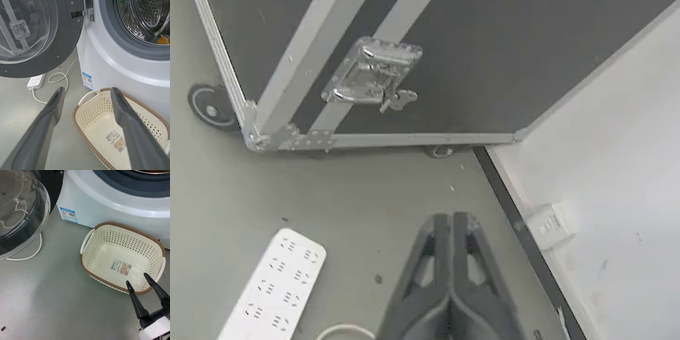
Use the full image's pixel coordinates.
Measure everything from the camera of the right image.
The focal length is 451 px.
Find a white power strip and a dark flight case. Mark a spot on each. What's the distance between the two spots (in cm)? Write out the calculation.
White power strip: pixel (271, 302), depth ≈ 72.7 cm
Dark flight case: pixel (469, 17), depth ≈ 78.1 cm
Gap across the image ≈ 58.3 cm
Depth gap = 78.1 − 72.7 = 5.4 cm
Total distance = √(gap across the image² + depth gap²) = √(58.3² + 5.4²) = 58.5 cm
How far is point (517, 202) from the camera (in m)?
1.345
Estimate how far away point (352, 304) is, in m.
0.839
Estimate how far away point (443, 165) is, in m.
1.275
